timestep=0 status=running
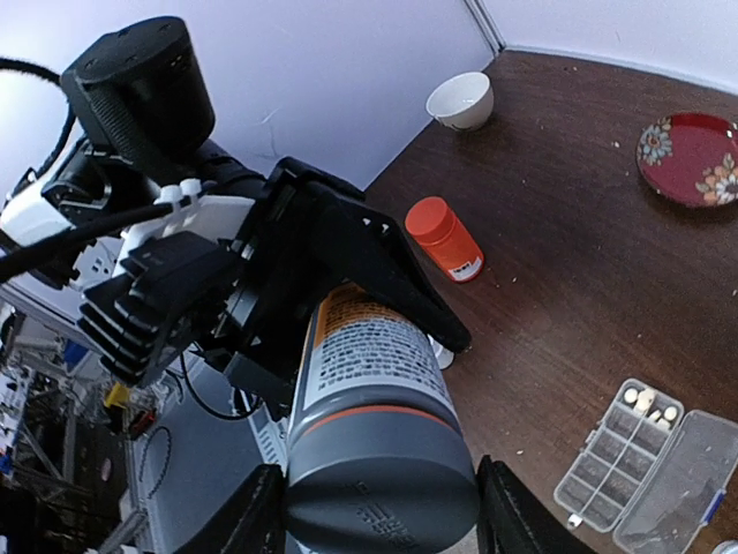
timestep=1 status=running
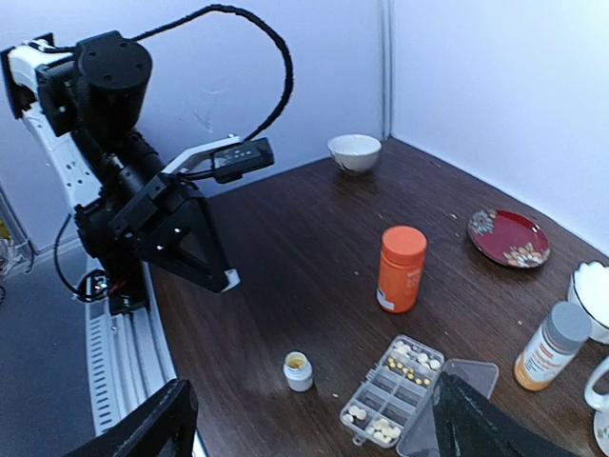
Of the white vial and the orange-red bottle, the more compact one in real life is the white vial.
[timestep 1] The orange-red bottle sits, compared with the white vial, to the right in the photo.
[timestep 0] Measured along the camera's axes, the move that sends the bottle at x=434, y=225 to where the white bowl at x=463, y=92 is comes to 91 millimetres right, 266 millimetres up and 215 millimetres forward.
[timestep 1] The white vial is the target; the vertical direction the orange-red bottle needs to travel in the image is down.
